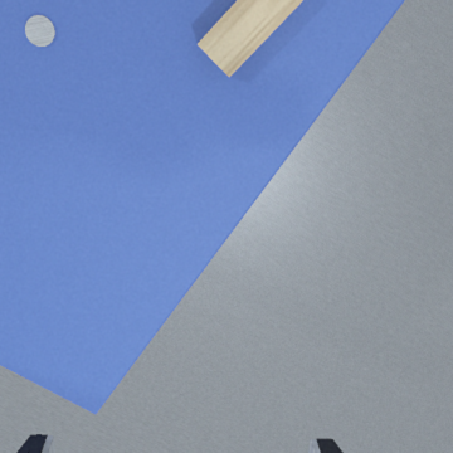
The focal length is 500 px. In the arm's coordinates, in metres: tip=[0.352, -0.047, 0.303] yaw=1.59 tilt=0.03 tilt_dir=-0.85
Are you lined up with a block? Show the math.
Block: pixel (244, 30)
Going straight down, the gripper lands at: (194, 166)
Gap right in the picture: about 0.032 m
Gap up in the picture: about 0.097 m
Picture right, in the arm's axes = (cos(yaw), sin(yaw)) = (cos(1.59), sin(1.59)) = (-0.019, 1.000)
Picture up, in the arm's axes = (-sin(yaw), cos(yaw)) = (-1.000, -0.019)
Move = gap right * picture right + gap up * picture up = 0.032 * (-0.019, 1.000) + 0.097 * (-1.000, -0.019) = (-0.098, 0.030) m
New position = tip + move = (0.352, -0.047) + (-0.098, 0.030) = (0.254, -0.017) m
Length of the move = sqrt((-0.098)^2 + 0.030^2) = 0.102 m
Lined up (within 0.02 m)? 0.102 >= 0.02, so no
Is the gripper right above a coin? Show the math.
Coin: pixel (39, 30)
Going straight down, the gripper lands at: (194, 166)
Gap right in the picture: about -0.109 m
Gap up in the picture: about 0.094 m
Picture right, in the arm's axes = (cos(yaw), sin(yaw)) = (cos(1.59), sin(1.59)) = (-0.019, 1.000)
Picture up, in the arm's axes = (-sin(yaw), cos(yaw)) = (-1.000, -0.019)
Move = gap right * picture right + gap up * picture up = -0.109 * (-0.019, 1.000) + 0.094 * (-1.000, -0.019) = (-0.092, -0.111) m
New position = tip + move = (0.352, -0.047) + (-0.092, -0.111) = (0.260, -0.158) m
Length of the move = sqrt((-0.092)^2 + (-0.111)^2) = 0.144 m
Lined up (within 0.02 m)? 0.144 >= 0.02, so no
